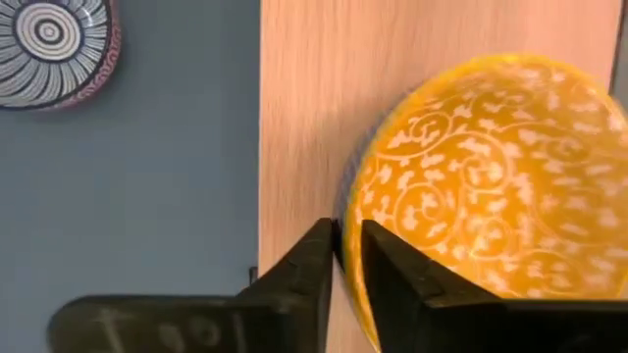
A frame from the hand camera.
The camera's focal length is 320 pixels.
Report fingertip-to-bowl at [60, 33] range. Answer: 254 mm.
